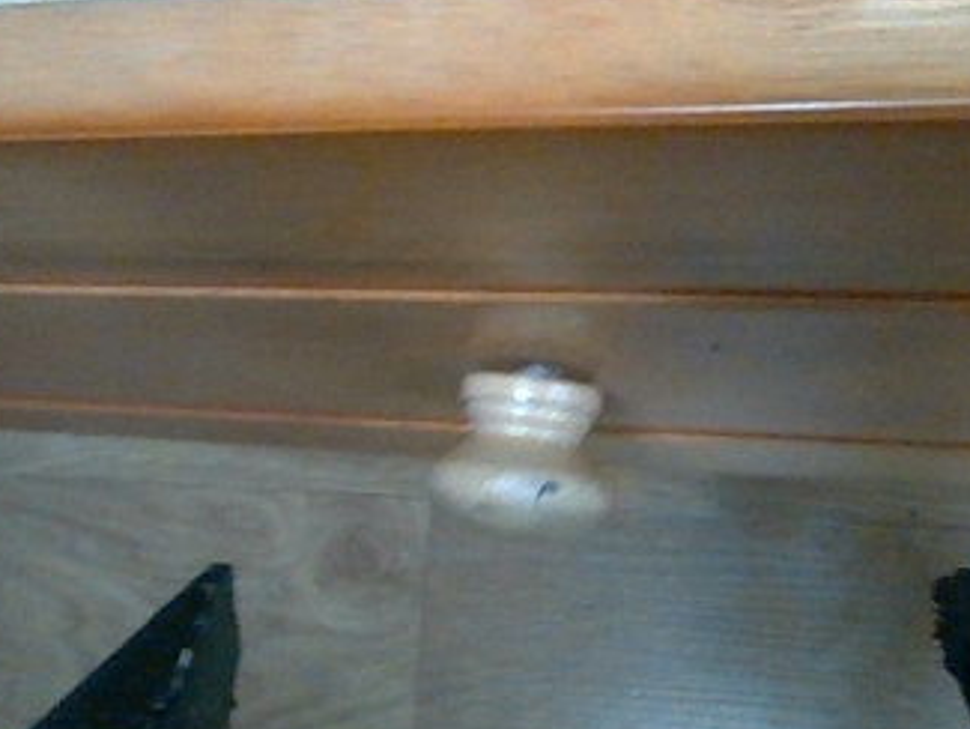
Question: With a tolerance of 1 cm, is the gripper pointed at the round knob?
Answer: No.

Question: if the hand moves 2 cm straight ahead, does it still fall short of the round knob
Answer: Yes.

